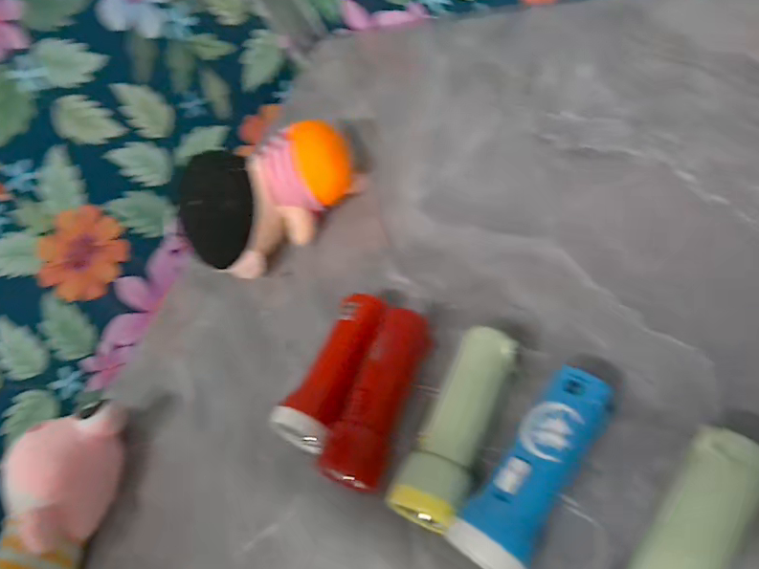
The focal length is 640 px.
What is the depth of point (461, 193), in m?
0.53
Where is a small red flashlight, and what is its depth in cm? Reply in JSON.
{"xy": [312, 406], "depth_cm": 45.6}
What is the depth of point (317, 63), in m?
0.78
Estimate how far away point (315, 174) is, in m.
0.57
